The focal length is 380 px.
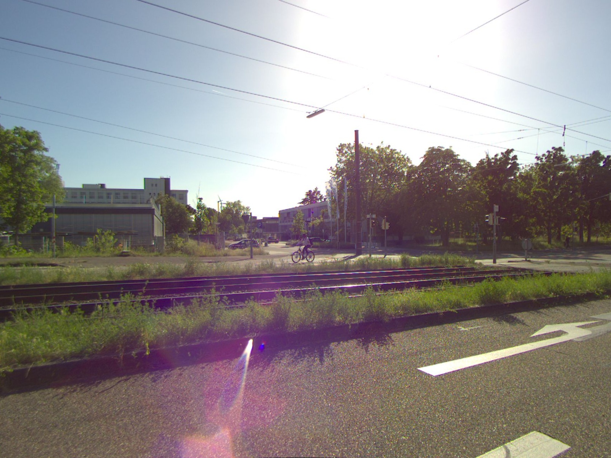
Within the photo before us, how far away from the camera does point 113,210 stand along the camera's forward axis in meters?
42.6

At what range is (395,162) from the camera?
6378 cm

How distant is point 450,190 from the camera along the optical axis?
45291 mm

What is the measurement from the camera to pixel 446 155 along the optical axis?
48.2 meters

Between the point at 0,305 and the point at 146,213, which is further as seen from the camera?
the point at 146,213

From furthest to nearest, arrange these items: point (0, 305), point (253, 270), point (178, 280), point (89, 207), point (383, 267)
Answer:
point (89, 207) → point (383, 267) → point (253, 270) → point (178, 280) → point (0, 305)

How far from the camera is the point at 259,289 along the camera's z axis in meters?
9.00

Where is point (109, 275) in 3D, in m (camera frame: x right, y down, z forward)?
(-5.82, 1.34, 11.07)

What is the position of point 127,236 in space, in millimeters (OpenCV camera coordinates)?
(-16689, 670, 35074)

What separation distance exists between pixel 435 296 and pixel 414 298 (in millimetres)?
686

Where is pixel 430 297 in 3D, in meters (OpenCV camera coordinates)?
(2.37, 1.25, 7.12)

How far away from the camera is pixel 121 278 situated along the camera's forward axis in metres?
10.9

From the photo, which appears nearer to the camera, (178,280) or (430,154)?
(178,280)

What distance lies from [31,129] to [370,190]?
157 feet

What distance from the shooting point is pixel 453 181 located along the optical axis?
46.2 m

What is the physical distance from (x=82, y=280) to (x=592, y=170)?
227 feet

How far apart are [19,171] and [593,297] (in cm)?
2981

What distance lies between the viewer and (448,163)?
156 ft

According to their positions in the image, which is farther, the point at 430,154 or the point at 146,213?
the point at 430,154

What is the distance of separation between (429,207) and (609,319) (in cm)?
4087

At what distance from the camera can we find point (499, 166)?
44.5 metres

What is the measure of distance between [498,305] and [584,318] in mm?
1373

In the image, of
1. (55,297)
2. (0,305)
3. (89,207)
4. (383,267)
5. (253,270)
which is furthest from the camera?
(89,207)
